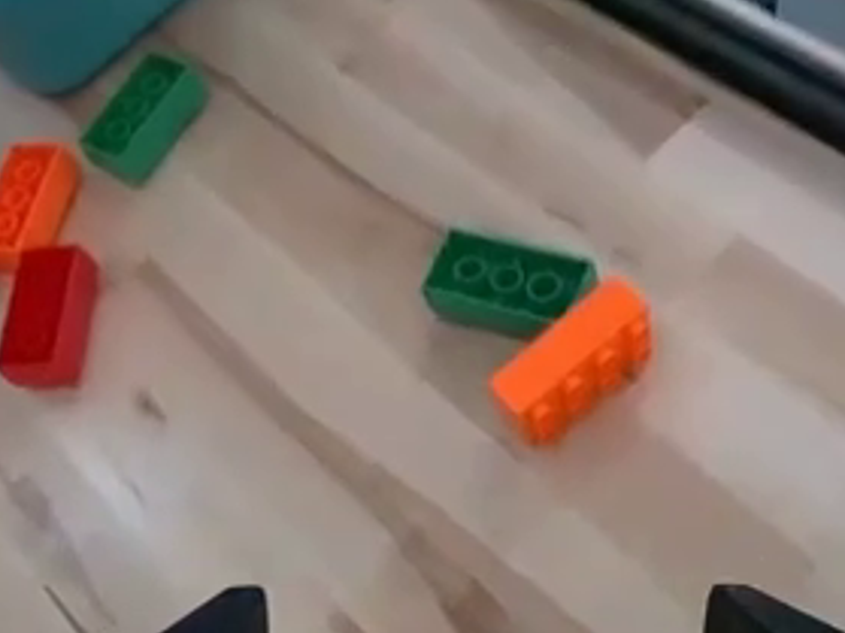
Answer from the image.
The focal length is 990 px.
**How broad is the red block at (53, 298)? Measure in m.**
0.035

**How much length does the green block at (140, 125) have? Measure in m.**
0.066

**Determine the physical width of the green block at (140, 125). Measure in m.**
0.036

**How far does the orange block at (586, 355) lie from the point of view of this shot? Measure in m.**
0.361

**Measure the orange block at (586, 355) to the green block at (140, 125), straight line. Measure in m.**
0.260

